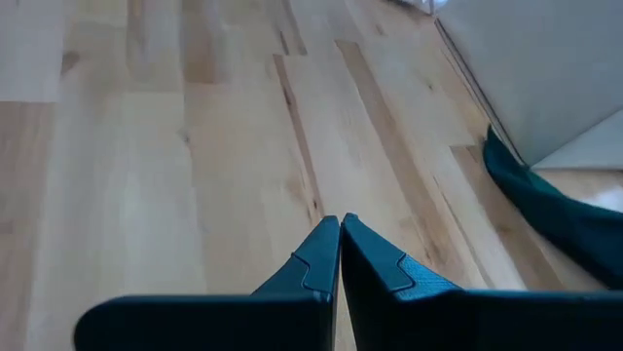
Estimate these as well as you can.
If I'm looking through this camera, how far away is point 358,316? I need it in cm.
8.1 cm
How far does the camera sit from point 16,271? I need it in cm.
16.9 cm
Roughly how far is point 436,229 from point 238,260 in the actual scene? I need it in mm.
174 mm
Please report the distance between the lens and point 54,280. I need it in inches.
6.8 in
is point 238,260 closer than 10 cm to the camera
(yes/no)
no
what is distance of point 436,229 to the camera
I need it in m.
0.277 m
